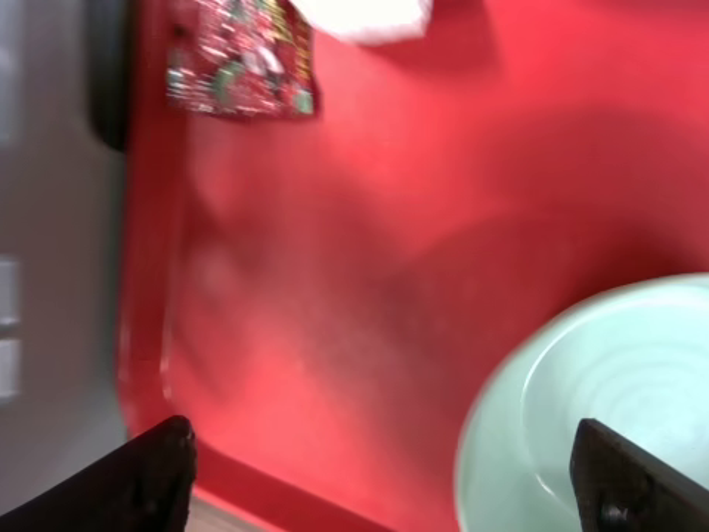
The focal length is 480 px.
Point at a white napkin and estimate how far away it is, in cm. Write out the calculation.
Pixel: (368, 22)
Edge pixels: (309, 22), (427, 22)
Span in the image = 427 − 309 = 118 px
Actual span ≈ 3.4 cm
Depth = focal length × actual span / span in the image = 480 × 3.4 / 118 = 13.8 cm
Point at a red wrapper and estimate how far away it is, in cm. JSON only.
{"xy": [241, 42], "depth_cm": 16.3}
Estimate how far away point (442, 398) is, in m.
0.18
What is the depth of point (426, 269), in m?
0.17
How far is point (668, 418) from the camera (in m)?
0.15
